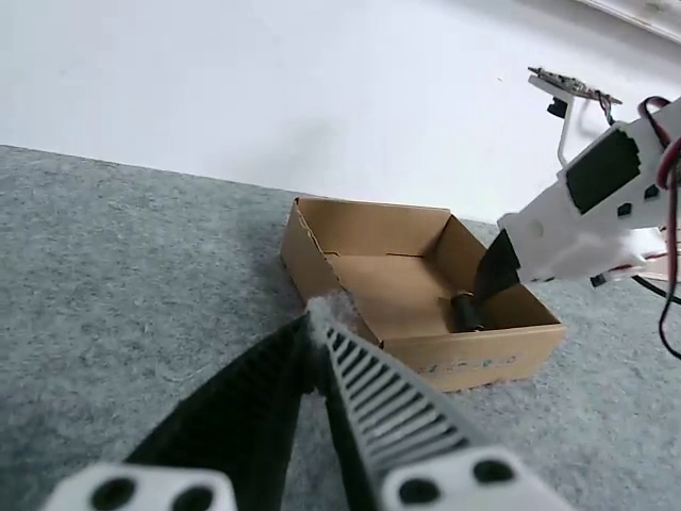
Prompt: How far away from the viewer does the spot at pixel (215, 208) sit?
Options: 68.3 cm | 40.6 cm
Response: 40.6 cm

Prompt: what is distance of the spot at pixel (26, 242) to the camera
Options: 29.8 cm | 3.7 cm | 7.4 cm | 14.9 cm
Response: 29.8 cm

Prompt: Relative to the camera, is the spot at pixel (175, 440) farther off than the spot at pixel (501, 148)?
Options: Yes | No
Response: No

